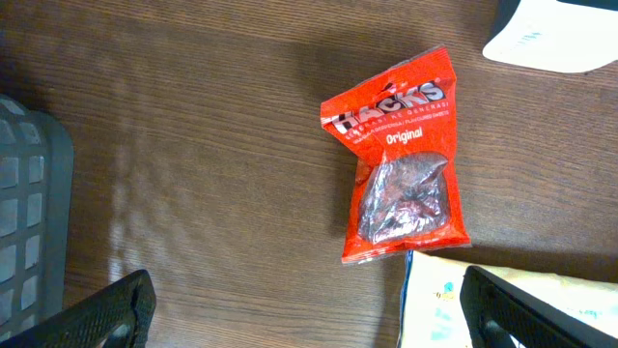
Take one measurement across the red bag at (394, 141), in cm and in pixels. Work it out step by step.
Actual span ≈ 14.2 cm
Opposite edges: (384, 72), (411, 248)
Span in pixels = √((411 − 384)² + (248 − 72)²) = 178 px
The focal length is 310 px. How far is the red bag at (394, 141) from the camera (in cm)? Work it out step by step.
Depth = focal length × actual span ÷ span in pixels = 310 × 14.2 ÷ 178 = 24.7 cm
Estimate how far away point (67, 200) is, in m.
0.30
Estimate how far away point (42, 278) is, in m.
0.28
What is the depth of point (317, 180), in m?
0.29
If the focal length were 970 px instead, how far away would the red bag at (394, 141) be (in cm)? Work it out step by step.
Depth = focal length × actual span ÷ span in pixels = 970 × 14.2 ÷ 178 = 77.4 cm
